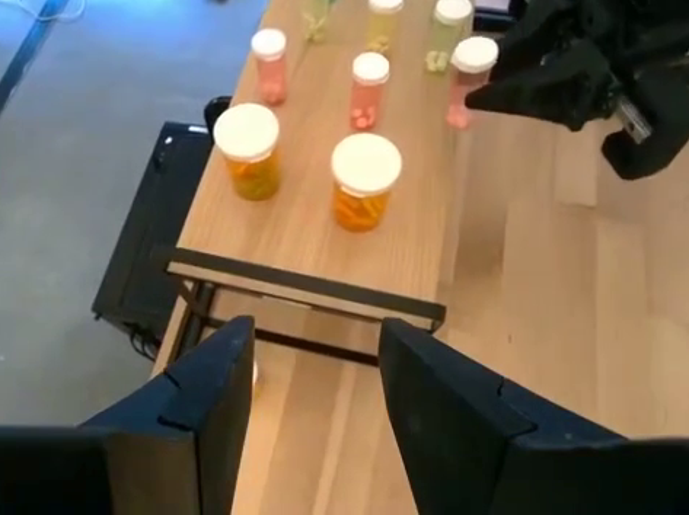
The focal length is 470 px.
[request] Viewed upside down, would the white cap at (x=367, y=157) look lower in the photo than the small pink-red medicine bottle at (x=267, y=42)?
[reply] No.
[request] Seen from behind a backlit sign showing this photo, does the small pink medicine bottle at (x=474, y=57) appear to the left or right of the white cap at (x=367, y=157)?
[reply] Left.
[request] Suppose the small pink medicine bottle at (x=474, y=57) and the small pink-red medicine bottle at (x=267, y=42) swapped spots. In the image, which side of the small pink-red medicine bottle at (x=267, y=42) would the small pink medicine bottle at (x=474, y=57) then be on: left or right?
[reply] Left.
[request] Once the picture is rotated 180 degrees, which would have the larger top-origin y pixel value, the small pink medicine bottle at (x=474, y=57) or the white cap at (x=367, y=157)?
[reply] The small pink medicine bottle.
